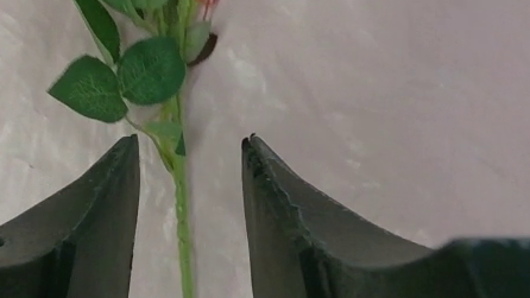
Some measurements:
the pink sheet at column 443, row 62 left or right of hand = right
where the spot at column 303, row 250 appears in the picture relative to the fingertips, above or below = below
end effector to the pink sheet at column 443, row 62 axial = 11.4 centimeters
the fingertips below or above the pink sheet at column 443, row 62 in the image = below
